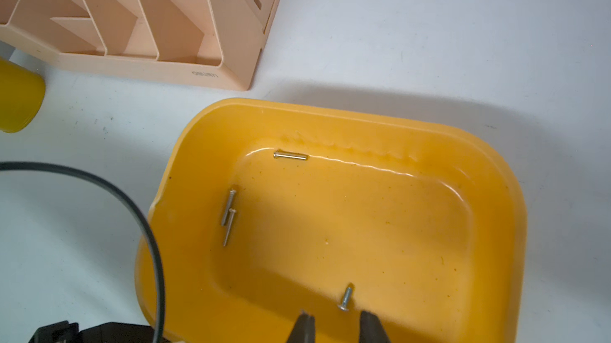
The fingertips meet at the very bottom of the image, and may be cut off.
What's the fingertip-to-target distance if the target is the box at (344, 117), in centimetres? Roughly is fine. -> 12 cm
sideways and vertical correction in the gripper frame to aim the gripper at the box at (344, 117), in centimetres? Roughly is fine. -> 1 cm to the right; 3 cm up
